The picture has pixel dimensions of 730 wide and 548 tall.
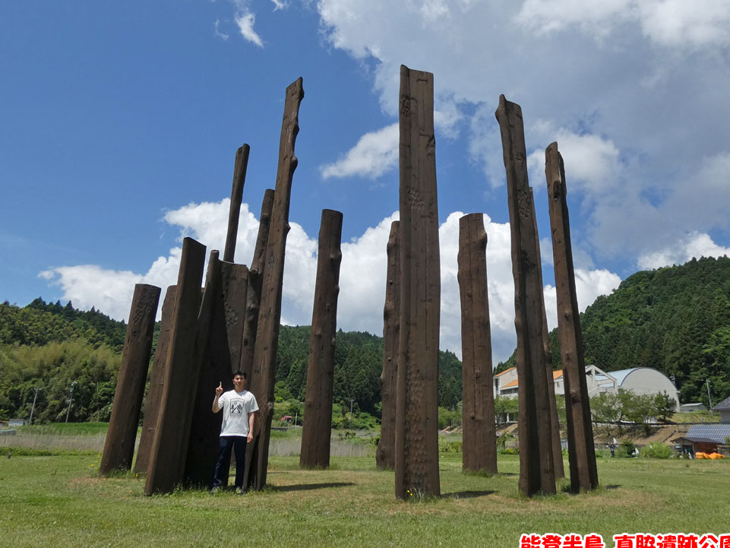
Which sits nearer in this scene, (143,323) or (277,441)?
(143,323)

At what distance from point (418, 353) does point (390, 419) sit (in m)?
4.68

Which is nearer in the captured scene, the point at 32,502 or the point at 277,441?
the point at 32,502

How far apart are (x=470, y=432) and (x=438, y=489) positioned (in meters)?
3.81

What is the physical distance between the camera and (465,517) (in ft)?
16.4

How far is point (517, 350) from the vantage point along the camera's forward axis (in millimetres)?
6862

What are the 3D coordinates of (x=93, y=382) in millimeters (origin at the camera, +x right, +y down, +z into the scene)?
(-23735, 9510, 44104)

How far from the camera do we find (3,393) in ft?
161

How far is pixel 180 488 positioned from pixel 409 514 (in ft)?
9.73

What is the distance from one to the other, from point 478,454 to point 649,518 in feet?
14.9

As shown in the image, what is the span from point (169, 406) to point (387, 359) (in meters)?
5.52

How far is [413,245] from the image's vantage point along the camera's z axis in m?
6.63

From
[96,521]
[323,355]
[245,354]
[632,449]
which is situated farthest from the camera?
[632,449]

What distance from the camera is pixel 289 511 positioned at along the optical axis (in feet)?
16.6

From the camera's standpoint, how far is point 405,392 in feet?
20.4

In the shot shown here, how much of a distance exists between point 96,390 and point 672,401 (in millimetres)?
53115

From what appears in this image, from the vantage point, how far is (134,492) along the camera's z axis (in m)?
6.07

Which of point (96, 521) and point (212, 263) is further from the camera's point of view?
point (212, 263)

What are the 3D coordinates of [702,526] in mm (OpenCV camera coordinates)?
(3196, 2390, 4745)

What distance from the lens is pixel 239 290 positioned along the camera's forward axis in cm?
722

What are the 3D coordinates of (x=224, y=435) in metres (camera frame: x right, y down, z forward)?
(-1.75, 2.02, 6.27)

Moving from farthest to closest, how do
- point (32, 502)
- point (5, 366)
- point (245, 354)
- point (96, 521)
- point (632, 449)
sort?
point (5, 366)
point (632, 449)
point (245, 354)
point (32, 502)
point (96, 521)

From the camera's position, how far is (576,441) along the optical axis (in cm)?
770
